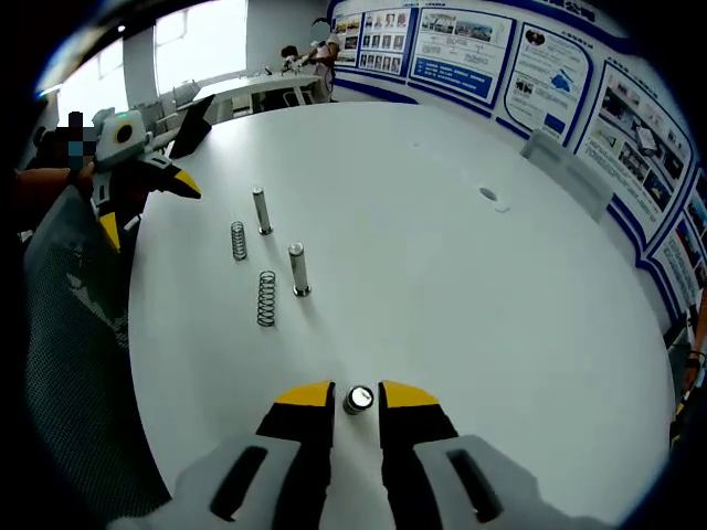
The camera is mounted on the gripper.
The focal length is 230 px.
front-most of the point at (498, 189), the pin @ (357, 401): The pin @ (357, 401)
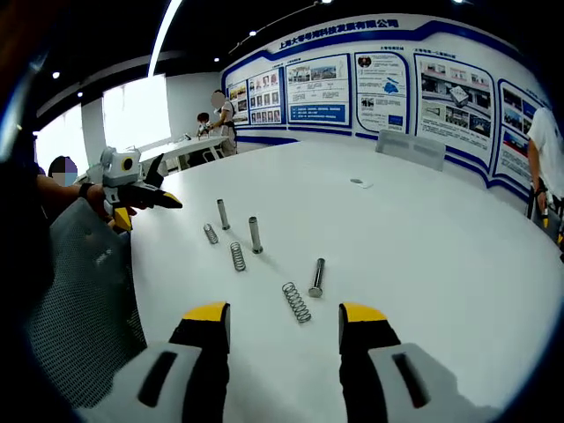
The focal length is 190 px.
front-most of the spring @ (297, 300), the point at (285, 265): The spring @ (297, 300)
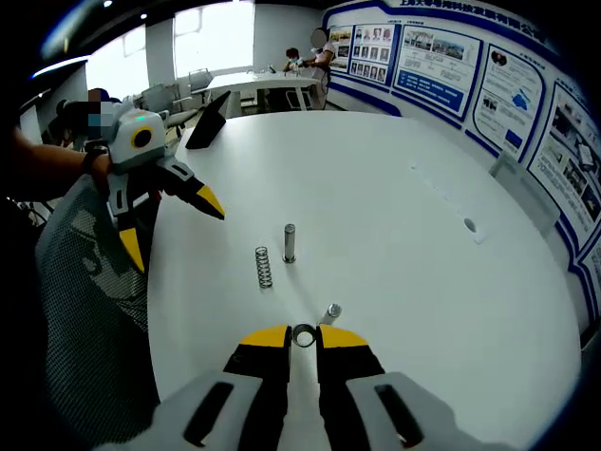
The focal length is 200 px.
front-most of the loose spring @ (265, 266), the point at (377, 193): The loose spring @ (265, 266)
